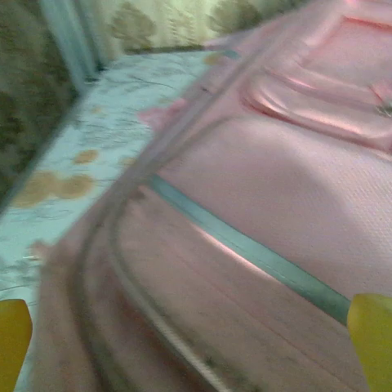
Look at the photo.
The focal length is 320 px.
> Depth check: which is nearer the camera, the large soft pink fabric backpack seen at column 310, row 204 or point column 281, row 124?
large soft pink fabric backpack seen at column 310, row 204
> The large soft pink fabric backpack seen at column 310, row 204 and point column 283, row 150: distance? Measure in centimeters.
3.8
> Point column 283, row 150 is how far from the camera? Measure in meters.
0.185
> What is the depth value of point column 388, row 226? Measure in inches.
5.9
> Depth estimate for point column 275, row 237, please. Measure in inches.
6.2
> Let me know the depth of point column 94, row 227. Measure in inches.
7.6
